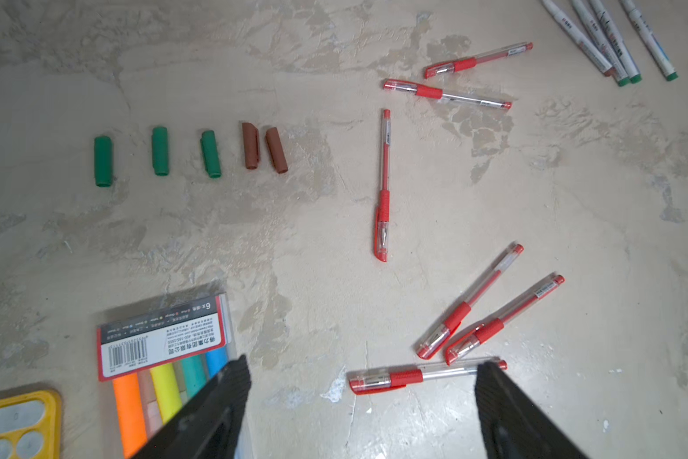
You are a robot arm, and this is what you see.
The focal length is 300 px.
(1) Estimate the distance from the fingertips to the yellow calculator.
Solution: 28.7 centimeters
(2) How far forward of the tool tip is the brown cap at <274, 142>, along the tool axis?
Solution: 22.1 centimeters
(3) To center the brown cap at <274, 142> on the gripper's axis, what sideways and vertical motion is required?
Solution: Left 8.7 centimeters, up 1.4 centimeters
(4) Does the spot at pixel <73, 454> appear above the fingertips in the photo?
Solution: No
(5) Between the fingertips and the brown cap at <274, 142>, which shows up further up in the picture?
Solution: The brown cap at <274, 142>
